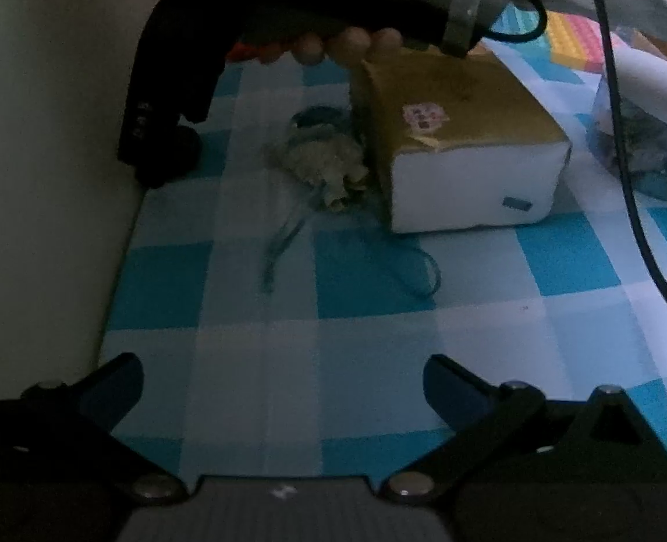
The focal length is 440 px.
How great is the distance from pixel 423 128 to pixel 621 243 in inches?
5.58

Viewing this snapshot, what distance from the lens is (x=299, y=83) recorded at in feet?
1.107

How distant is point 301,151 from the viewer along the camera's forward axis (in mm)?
241

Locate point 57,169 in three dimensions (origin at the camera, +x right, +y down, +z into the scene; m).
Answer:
(-0.126, -0.047, 0.167)

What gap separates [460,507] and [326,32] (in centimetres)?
19.0

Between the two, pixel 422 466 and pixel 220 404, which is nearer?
pixel 422 466

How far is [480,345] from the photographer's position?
182mm

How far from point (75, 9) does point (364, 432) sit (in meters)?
0.248

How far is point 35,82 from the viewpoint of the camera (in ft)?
0.467

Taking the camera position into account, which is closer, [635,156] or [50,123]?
[50,123]

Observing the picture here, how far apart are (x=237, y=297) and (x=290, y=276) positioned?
28mm

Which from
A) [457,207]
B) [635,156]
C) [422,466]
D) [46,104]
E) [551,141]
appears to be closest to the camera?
[422,466]

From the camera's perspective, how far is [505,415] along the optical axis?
0.260ft

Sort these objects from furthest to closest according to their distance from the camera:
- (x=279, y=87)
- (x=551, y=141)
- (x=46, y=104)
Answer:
1. (x=279, y=87)
2. (x=551, y=141)
3. (x=46, y=104)

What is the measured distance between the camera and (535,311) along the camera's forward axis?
0.627ft

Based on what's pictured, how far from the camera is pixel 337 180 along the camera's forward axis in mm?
224

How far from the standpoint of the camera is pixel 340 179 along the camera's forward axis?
0.225 m

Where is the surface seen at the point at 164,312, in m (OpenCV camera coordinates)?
(-0.082, 0.021, 0.200)

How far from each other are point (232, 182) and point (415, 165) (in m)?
0.123

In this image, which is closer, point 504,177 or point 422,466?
point 422,466

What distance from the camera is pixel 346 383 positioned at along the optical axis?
174 millimetres

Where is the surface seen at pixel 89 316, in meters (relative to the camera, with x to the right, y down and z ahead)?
(-0.120, 0.024, 0.191)

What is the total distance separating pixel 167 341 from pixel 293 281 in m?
0.067
